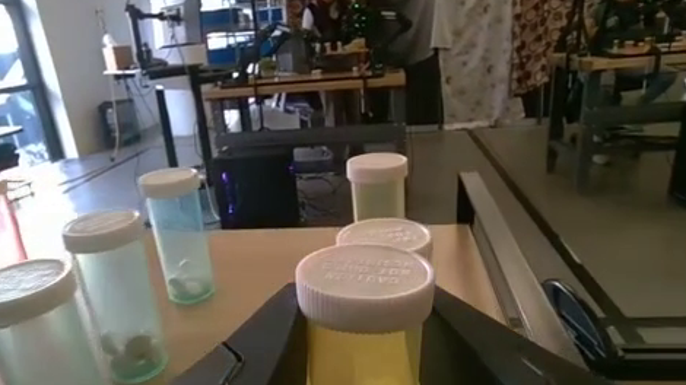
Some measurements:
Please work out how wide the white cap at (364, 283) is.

2.5 centimeters

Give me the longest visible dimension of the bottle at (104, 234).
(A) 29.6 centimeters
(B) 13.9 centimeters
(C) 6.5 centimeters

(C)

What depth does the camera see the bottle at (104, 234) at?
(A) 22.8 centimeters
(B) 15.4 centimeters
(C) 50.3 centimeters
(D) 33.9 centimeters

(B)

